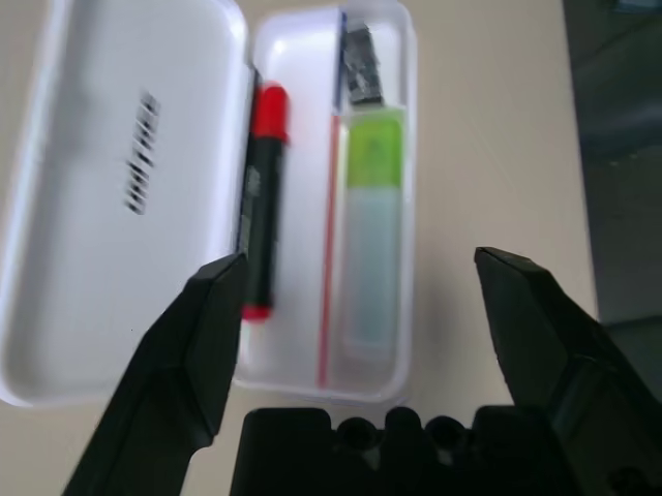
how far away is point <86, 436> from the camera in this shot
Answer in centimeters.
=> 20.4 cm.
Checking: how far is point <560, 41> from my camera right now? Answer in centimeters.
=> 19.7 cm.
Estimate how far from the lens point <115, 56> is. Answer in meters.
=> 0.161 m.
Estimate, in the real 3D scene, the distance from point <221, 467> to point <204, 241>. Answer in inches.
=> 4.1 in.
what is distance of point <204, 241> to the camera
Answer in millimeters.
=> 191 mm.
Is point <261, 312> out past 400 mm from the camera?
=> No.
